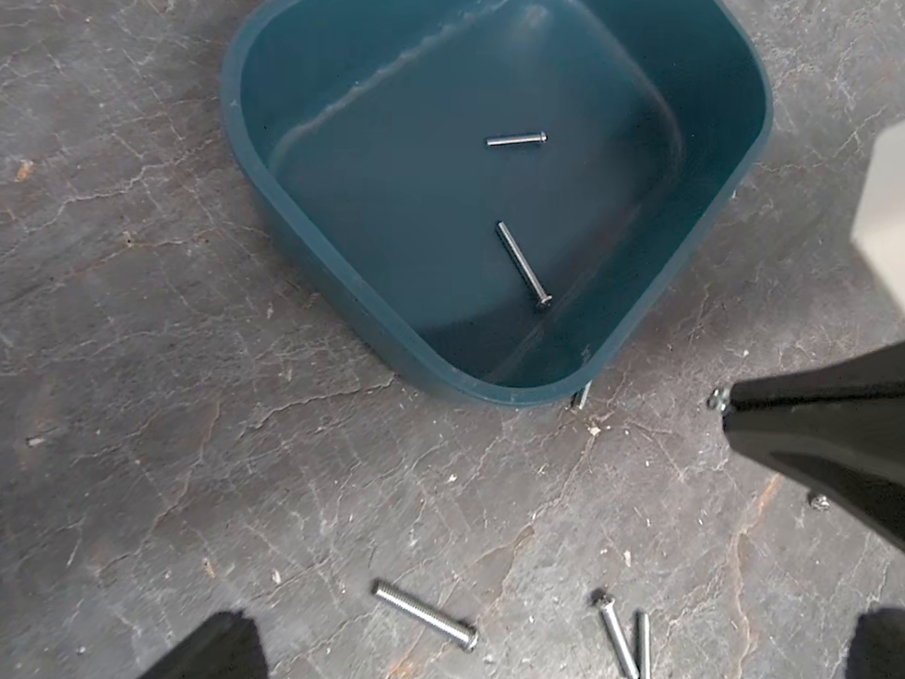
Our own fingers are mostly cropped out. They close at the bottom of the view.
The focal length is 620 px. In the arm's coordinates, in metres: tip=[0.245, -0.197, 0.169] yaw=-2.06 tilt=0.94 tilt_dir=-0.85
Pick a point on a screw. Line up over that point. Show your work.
Screw: at (604, 600)
Going straight down, the gripper lands at: (360, 606)
Offset right in the image ≈ 0.101 m
Offset up in the image ≈ 0.000 m
Image right, in the arm's axes = (cos(yaw), sin(yaw)) = (cos(-2.06), sin(-2.06)) = (-0.470, -0.883)
Image up, in the arm's axes = (-sin(yaw), cos(yaw)) = (0.883, -0.470)
Move = offset right × image right + offset up × image up = 0.101 × (-0.470, -0.883) + 0.000 × (0.883, -0.470) = (-0.047, -0.089) m
Target = tip + move = (0.245, -0.197) + (-0.047, -0.089) = (0.198, -0.286) m
Length of the move = √((-0.047)² + (-0.089)²) = 0.101 m
Already lined up (within 0.02 m)? 0.101 ≥ 0.02, so no
